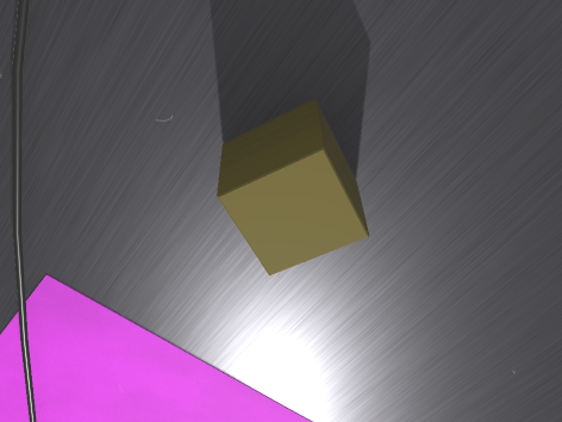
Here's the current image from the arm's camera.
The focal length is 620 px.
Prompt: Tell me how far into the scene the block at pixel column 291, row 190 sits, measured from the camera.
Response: 0.181 m.

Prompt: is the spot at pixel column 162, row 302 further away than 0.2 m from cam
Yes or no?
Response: Yes.

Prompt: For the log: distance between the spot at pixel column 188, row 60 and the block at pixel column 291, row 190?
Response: It's about 0.053 m.

